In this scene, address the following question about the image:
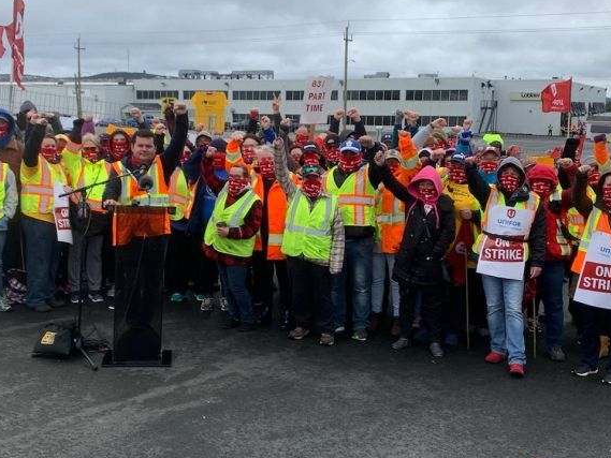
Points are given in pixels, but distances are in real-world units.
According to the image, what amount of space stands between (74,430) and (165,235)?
6.66 feet

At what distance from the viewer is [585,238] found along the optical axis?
21.3ft

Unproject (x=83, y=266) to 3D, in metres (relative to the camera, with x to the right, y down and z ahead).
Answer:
(-2.05, 0.35, 6.06)

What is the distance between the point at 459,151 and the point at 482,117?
6733cm

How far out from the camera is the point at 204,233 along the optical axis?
809cm

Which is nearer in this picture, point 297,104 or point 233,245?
point 233,245

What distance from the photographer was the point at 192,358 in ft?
21.0

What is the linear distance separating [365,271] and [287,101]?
6632 cm

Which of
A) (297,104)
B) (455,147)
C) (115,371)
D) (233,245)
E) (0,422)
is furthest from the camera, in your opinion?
(297,104)

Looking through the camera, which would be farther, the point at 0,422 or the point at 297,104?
the point at 297,104

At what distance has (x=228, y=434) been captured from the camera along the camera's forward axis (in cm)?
476

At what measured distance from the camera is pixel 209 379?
5.86 metres

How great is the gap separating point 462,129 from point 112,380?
20.6 feet

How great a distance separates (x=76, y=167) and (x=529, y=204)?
5.21 m

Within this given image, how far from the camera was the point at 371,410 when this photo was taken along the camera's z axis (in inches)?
211

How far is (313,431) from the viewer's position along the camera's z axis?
193 inches

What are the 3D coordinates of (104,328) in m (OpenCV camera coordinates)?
(-2.20, 1.09, 7.20)

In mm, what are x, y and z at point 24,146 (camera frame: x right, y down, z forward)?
(-3467, -1019, 8017)

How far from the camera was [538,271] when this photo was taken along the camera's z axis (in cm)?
640

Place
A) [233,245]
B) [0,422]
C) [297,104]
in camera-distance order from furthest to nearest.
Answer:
[297,104]
[233,245]
[0,422]

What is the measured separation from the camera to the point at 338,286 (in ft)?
24.0

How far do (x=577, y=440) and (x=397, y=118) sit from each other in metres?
7.23

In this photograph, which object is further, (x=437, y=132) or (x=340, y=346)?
(x=437, y=132)
